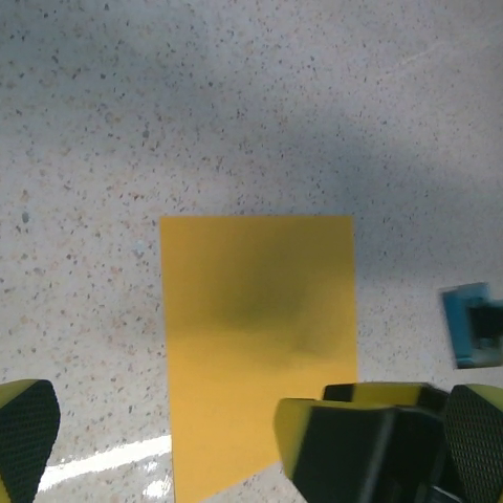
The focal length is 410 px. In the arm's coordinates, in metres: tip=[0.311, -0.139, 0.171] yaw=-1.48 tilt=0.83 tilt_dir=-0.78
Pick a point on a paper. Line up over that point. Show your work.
Paper: at (260, 303)
Where the gripper would land: (60, 320)
Gap right in the picture ≈ 0.140 m
Gap up in the picture ≈ 0.001 m
Picture right, in the arm's axes = (cos(yaw), sin(yaw)) = (cos(-1.48), sin(-1.48)) = (0.091, -0.996)
Picture up, in the arm's axes = (-sin(yaw), cos(yaw)) = (0.996, 0.091)
Move = gap right * picture right + gap up * picture up = 0.140 * (0.091, -0.996) + 0.001 * (0.996, 0.091) = (0.014, -0.139) m
Target = tip + move = (0.311, -0.139) + (0.014, -0.139) = (0.325, -0.278) m
Distance to move = sqrt(0.014^2 + (-0.139)^2) = 0.140 m
Lined up before the move (within 0.02 m)? 0.140 >= 0.02, so no
